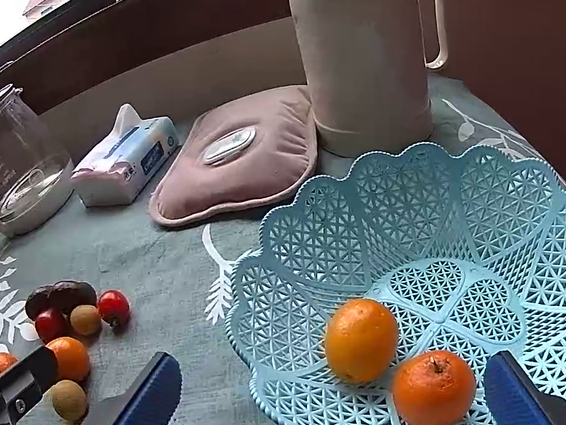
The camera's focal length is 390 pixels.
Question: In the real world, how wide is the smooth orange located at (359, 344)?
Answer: around 3.6 cm

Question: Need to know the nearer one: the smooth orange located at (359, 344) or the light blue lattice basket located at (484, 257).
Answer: the smooth orange

